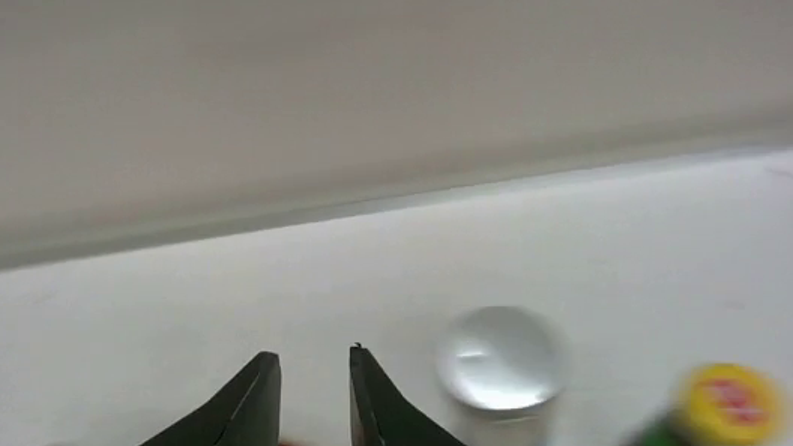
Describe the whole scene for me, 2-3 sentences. The camera looks at a plain white surface that meets a greyish-beige area along a slanted edge. Two dark pointed gripper fingers come in from the bottom, with a shiny silver round-topped object to their right. Further right, at the lower corner, is a blurry green item with a bright top.
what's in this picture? A blurry wrist-camera view of a pale surface with a couple of round-topped items near the bottom edge and dark gripper fingers in front.
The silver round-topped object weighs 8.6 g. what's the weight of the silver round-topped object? 8.6 g
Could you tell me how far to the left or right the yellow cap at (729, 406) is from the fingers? 15.3 centimeters right to line up with the yellow cap at (729, 406).
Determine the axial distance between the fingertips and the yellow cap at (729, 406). Approximately 2.4 centimeters.
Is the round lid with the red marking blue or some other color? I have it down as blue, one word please Yellow
